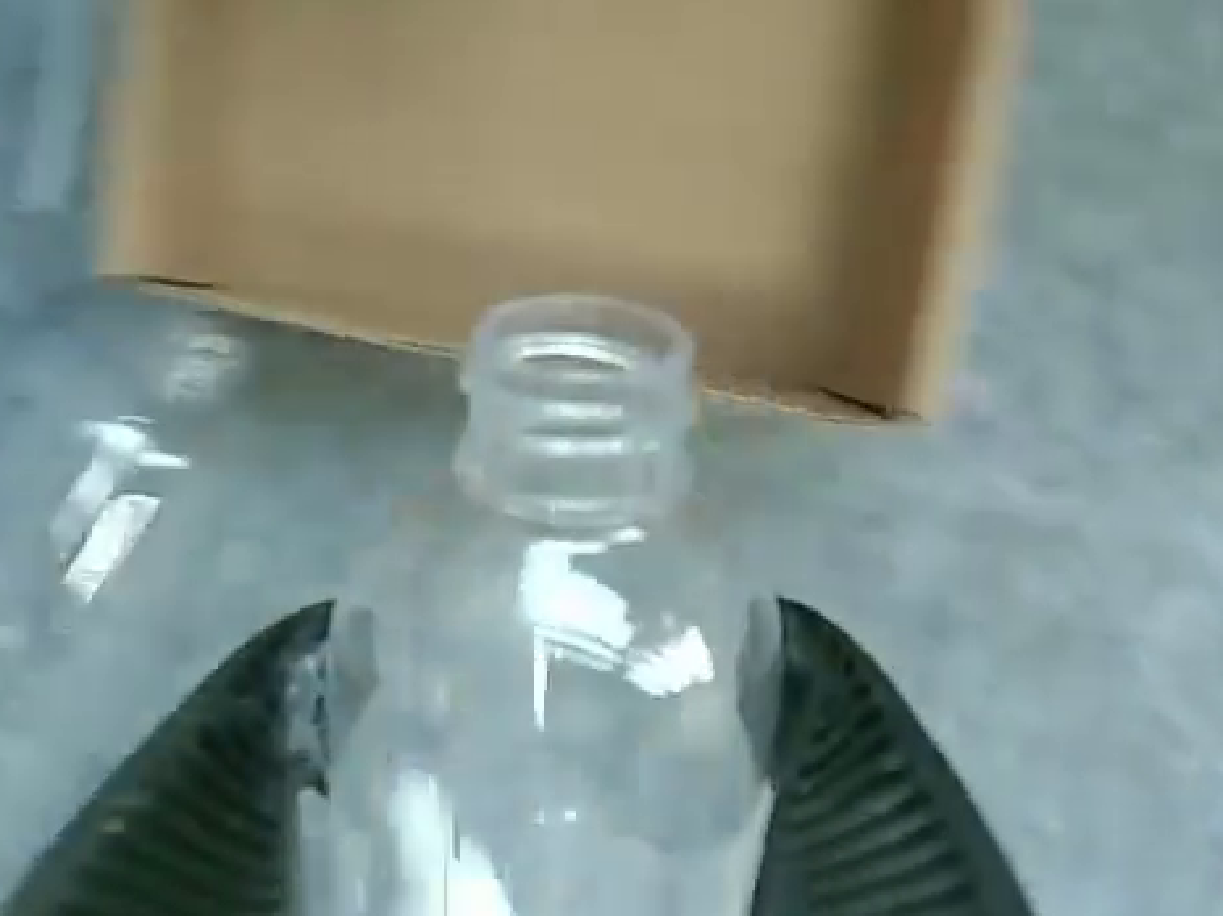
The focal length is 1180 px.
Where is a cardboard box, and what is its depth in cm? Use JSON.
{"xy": [669, 46], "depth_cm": 24.8}
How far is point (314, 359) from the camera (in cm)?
25.4
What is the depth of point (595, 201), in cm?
25.0
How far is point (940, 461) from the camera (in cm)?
25.9
